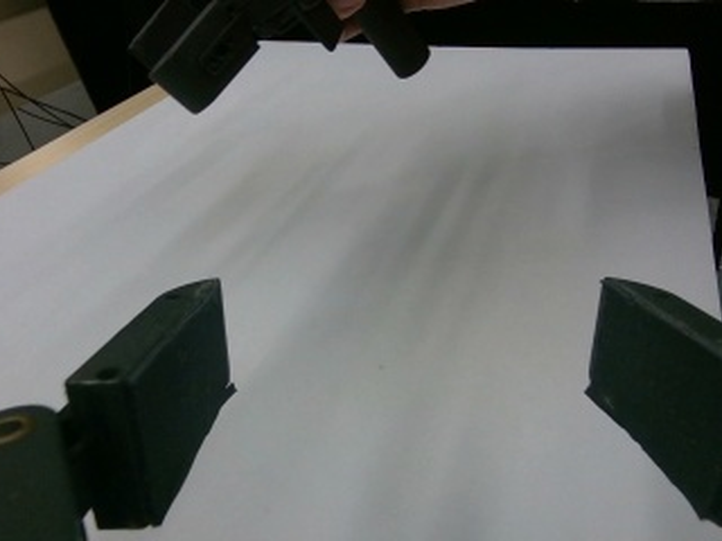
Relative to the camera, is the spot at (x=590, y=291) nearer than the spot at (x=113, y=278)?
yep
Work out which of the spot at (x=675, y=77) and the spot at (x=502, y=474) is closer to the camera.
the spot at (x=502, y=474)
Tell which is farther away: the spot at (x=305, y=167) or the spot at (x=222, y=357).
the spot at (x=305, y=167)
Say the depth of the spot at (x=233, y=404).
approximately 22.7 cm
